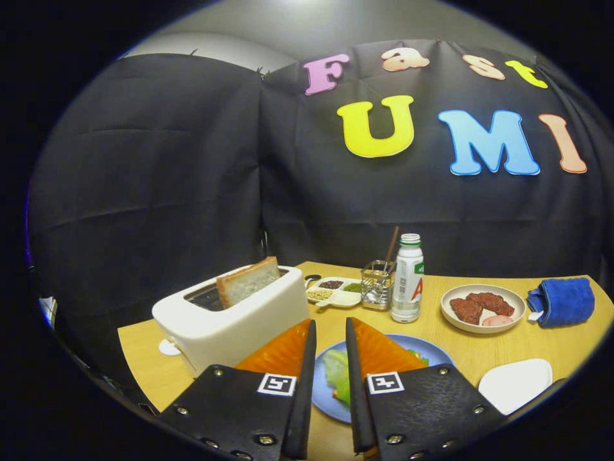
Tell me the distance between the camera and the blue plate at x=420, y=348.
The estimated depth of the blue plate at x=420, y=348 from the camera is 22.2 cm.
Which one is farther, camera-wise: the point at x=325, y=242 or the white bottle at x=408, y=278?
Of the point at x=325, y=242 and the white bottle at x=408, y=278, the one sitting further away is the point at x=325, y=242.
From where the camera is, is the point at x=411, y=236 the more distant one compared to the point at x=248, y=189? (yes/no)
No
